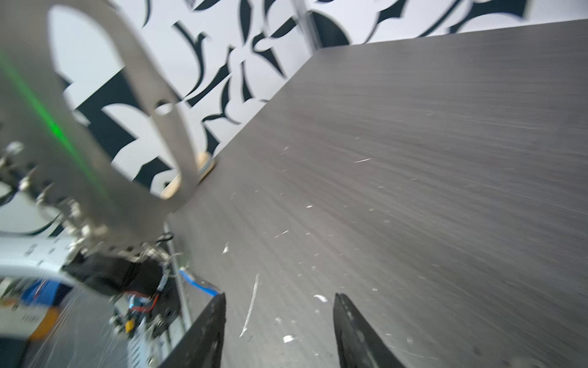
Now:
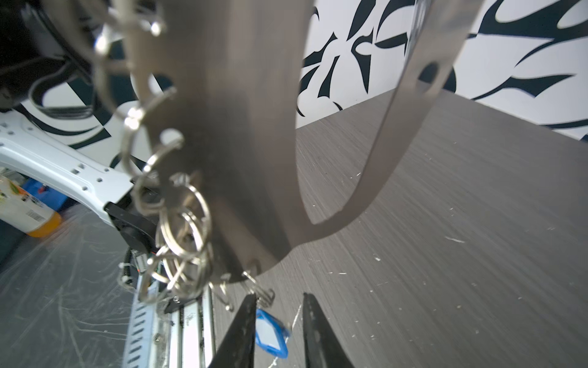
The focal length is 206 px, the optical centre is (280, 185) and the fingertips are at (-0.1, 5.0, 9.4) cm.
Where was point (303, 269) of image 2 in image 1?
[256, 245]
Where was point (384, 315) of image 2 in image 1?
[319, 246]
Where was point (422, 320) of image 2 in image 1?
[347, 235]
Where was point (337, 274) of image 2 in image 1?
[281, 235]
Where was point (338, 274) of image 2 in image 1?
[282, 234]
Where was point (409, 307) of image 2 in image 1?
[336, 230]
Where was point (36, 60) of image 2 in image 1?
out of view
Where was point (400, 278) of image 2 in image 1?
[327, 212]
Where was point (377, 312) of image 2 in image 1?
[313, 247]
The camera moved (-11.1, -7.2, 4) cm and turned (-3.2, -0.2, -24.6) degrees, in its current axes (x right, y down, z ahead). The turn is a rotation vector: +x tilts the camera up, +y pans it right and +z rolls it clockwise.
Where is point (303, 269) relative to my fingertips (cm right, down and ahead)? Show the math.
Same point in image 1: (256, 245)
Lens distortion: small
Without the rotation = (256, 245) rotated by (3.2, 0.2, 24.6) degrees = (237, 218)
Disparity in x = 237 − 303 = -66 px
Pixels from centre = 237 − 280 = -43 px
Depth = (focal length × move right − pixels from centre × move ahead) / disparity = (206 × (-11.1) − (-43) × 4) / (-66) = (-2286.6 − (-172)) / (-66) = -2114.6 / (-66) = 32.0 cm
Right of the camera ≈ 3.7 cm
Down from the camera ≈ 12.2 cm
From the fingertips = (right, down, depth) − fingertips = (3.7, 12.2, 32.0) − (-0.1, 5.0, 9.4) = (3.8, 7.2, 22.6) cm
Would the fingertips close on that exact spot? no
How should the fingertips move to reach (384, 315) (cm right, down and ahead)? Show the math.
Same point in image 1: (319, 246)
Lens distortion: small
Without the rotation = (319, 246) rotated by (3.2, 0.2, 24.6) degrees = (293, 245)
Disparity in x = 293 − 384 = -91 px
Pixels from centre = 293 − 280 = 13 px
Depth = (focal length × move right − pixels from centre × move ahead) / disparity = (206 × (-11.1) − 13 × 4) / (-91) = (-2286.6 − 52) / (-91) = -2338.6 / (-91) = 25.7 cm
Right of the camera ≈ 13.0 cm
Down from the camera ≈ 15.2 cm
From the fingertips = (right, down, depth) − fingertips = (13.0, 15.2, 25.7) − (-0.1, 5.0, 9.4) = (13.1, 10.2, 16.3) cm
Would the fingertips close on that exact spot? no
